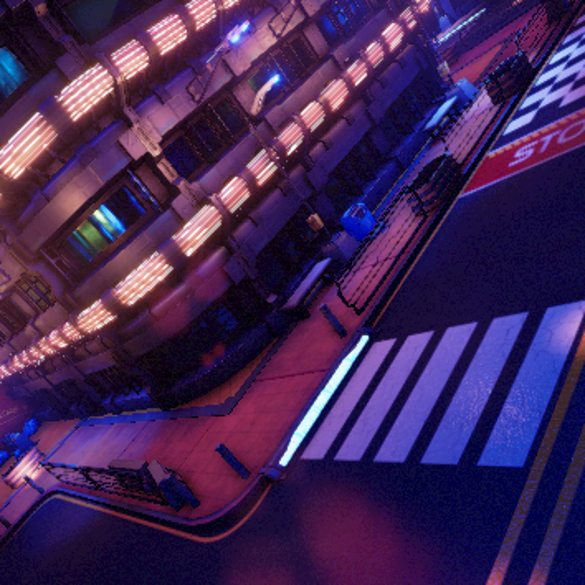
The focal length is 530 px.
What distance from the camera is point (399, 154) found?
79.1ft

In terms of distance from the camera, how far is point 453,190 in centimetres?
1849

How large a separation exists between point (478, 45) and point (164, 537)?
35.0 metres

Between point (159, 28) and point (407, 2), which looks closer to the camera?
point (159, 28)

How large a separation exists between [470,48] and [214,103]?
23.9 metres

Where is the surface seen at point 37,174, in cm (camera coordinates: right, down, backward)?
(-729, -328, -1493)

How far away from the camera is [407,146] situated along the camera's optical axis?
24.9m

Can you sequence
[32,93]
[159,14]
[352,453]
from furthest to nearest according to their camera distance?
[159,14] > [32,93] > [352,453]

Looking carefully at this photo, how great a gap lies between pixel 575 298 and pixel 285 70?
1538cm

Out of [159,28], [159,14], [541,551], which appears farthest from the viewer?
[159,14]

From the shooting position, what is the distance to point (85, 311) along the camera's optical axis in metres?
16.6

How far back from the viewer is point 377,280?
16363 millimetres

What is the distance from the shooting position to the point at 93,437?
22.2 meters

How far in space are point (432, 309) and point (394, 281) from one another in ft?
8.26

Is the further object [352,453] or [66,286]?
[66,286]

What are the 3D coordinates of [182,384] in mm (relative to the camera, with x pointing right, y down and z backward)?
(-3866, 3220, -17782)

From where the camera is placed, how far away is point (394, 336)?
13.3 meters

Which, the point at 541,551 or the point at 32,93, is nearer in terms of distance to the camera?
the point at 541,551

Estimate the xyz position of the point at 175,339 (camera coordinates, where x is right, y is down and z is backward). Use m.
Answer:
(-3.99, 1.64, -17.47)

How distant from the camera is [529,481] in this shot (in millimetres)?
7484

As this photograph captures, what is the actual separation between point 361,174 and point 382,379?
43.3 ft

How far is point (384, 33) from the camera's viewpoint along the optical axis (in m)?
24.0

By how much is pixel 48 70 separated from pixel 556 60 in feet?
62.3
